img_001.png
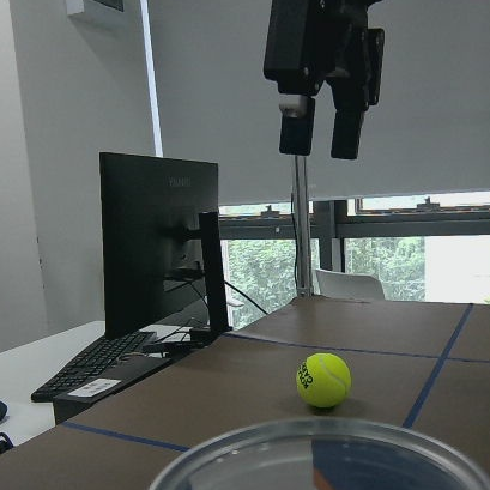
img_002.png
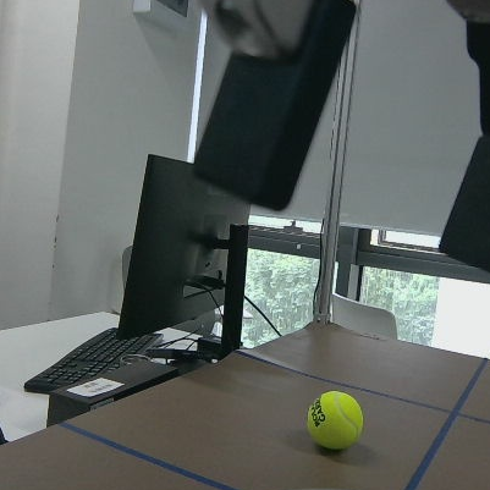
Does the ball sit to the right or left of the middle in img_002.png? right
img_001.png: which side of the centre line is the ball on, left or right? right
